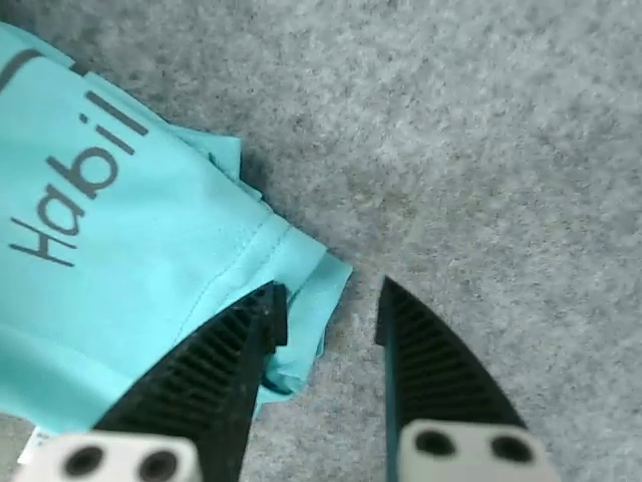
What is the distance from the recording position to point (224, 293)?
14.2cm

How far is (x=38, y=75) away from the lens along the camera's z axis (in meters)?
0.129

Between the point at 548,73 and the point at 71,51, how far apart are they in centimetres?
14.7

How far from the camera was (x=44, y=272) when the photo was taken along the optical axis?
151mm

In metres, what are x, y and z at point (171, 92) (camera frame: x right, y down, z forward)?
(-0.046, -0.045, 0.146)

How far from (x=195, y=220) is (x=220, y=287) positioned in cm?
2.2

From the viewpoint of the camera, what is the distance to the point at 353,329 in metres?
0.184

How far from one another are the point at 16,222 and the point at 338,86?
0.363 ft

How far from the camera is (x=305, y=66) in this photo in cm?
14.0

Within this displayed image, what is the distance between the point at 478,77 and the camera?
140mm

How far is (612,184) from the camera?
0.501 ft

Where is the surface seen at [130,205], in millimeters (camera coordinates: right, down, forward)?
(-57, -9, 140)

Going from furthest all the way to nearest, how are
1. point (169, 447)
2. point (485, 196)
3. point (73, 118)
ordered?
1. point (485, 196)
2. point (73, 118)
3. point (169, 447)

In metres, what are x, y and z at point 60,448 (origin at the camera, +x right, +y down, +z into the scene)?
(-0.041, 0.034, 0.074)

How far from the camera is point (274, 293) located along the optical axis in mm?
129

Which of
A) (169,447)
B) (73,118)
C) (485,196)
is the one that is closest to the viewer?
(169,447)

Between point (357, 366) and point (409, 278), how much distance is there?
4.7 centimetres

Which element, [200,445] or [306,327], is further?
[306,327]

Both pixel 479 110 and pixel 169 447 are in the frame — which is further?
pixel 479 110

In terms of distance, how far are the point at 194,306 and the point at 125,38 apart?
8.5 cm

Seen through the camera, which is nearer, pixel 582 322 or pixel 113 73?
pixel 113 73

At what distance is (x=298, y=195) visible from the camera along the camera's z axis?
0.159 metres

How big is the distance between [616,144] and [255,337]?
0.424 ft
